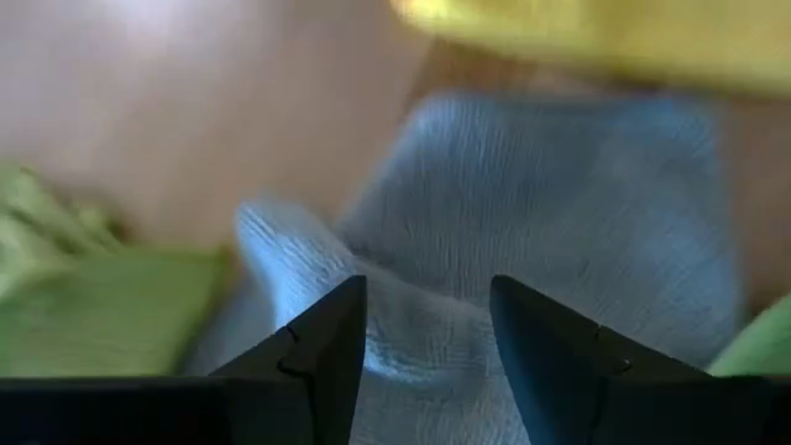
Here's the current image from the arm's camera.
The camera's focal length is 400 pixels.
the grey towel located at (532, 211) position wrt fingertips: 1.6 inches to the right, then 0.4 inches up, then 1.8 inches forward
